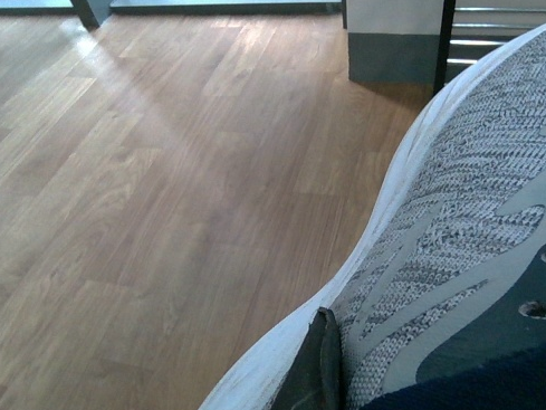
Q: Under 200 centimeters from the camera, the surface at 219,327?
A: yes
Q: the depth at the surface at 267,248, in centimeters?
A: 72.0 centimeters
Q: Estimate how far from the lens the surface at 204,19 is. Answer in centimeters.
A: 136.3 centimeters
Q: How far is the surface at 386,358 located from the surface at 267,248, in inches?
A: 25.6 inches
